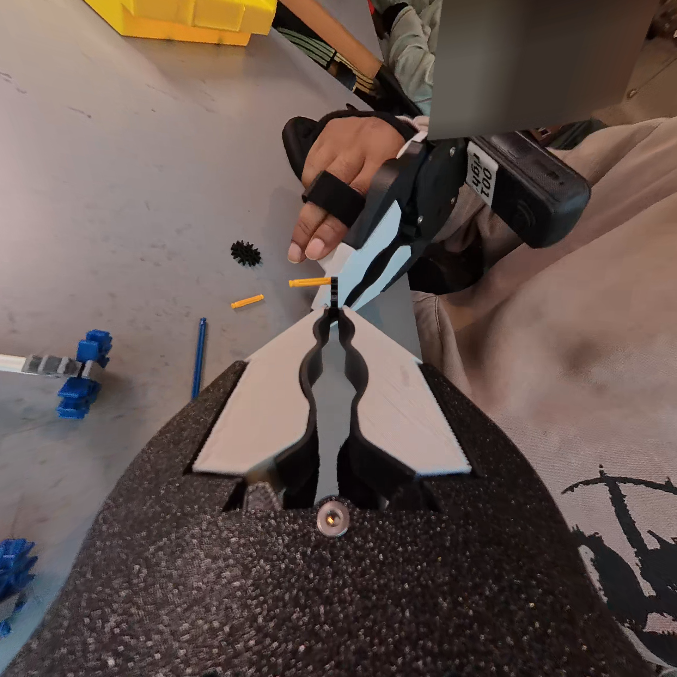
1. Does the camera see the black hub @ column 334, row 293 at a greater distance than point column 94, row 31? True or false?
False.
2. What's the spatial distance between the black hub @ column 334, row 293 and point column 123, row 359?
11.6cm.
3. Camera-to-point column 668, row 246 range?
21.7cm.
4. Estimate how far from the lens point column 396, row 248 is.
21.3cm.
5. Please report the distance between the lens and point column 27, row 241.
14.9cm.
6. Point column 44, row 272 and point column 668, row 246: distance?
41.1cm.
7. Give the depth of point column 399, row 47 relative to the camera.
82.7cm.
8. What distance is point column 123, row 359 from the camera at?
14.9cm.
